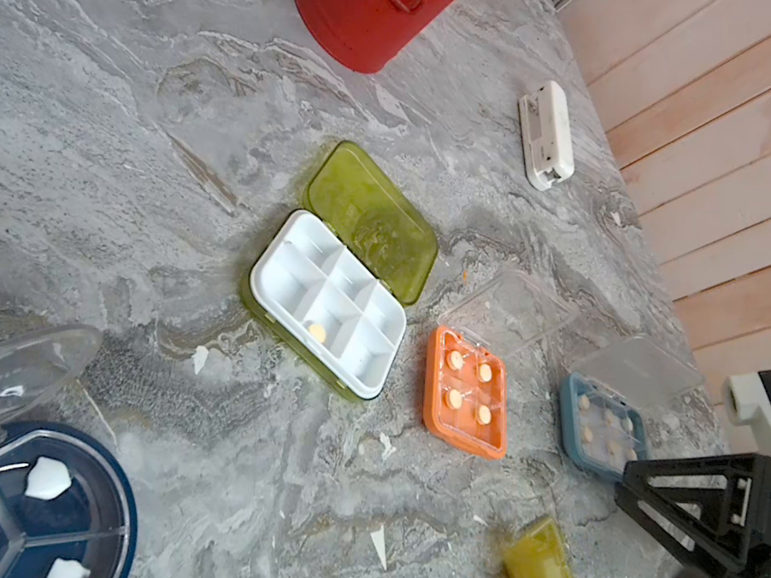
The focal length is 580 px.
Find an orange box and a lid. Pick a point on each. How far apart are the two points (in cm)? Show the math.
Orange box: pixel (456, 423), depth ~ 34.8 cm
Lid: pixel (353, 195), depth ~ 37.2 cm
Gap across the image ~ 14.6 cm
Depth gap = 37.2 - 34.8 = 2.4 cm
Straight-line distance = sqrt(gap across the image**2 + depth gap**2) = sqrt(14.6**2 + 2.4**2) = 14.8 cm
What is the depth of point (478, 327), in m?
0.42
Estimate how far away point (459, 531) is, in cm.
33.8
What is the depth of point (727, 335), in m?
0.74
